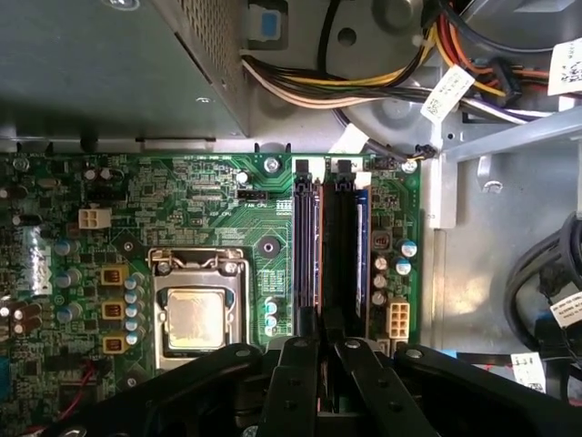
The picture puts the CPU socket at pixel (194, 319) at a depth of 189 mm.
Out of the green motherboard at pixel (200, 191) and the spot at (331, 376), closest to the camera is the spot at (331, 376).
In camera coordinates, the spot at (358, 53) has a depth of 195 mm.
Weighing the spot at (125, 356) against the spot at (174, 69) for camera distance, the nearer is the spot at (174, 69).
